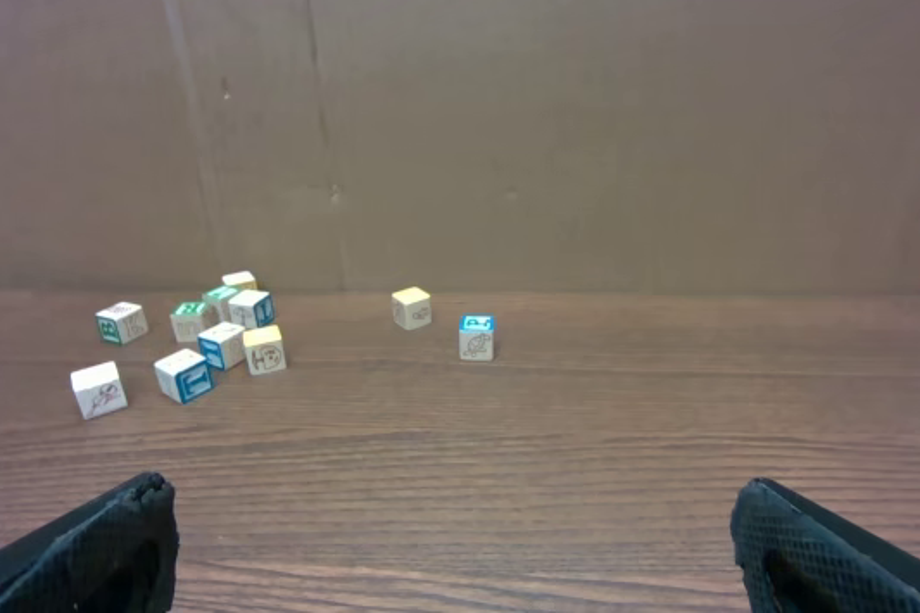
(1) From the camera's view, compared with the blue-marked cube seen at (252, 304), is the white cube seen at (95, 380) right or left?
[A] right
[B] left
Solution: [B] left
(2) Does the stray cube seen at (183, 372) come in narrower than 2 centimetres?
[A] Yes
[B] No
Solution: [B] No
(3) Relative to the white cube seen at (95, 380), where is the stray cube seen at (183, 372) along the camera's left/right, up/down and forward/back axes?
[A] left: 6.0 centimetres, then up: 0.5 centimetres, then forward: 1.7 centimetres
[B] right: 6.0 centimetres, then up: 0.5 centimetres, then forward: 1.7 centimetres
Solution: [B] right: 6.0 centimetres, then up: 0.5 centimetres, then forward: 1.7 centimetres
